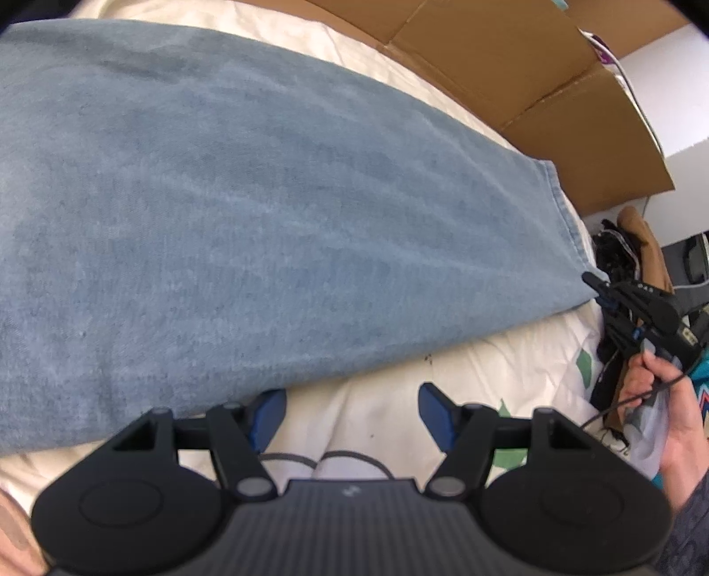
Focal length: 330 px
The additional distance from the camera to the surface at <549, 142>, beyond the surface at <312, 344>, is 0.183 metres.
